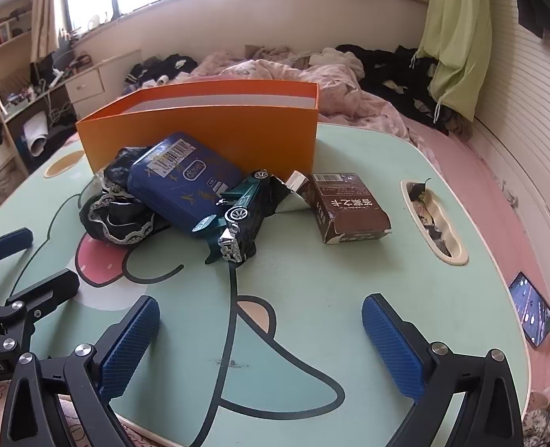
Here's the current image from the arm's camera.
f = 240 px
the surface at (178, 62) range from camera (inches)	43.8
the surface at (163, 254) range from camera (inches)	5.9
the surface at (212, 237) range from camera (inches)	5.2
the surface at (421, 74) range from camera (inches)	31.3
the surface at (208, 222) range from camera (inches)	5.2
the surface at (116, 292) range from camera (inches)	4.9
